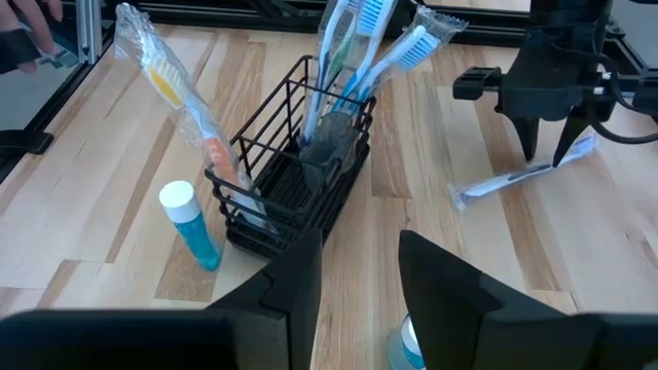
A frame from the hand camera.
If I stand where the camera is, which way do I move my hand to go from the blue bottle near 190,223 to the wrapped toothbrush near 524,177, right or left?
Right
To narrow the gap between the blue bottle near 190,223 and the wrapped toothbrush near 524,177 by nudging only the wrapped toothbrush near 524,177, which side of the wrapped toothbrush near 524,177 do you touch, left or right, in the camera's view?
Right
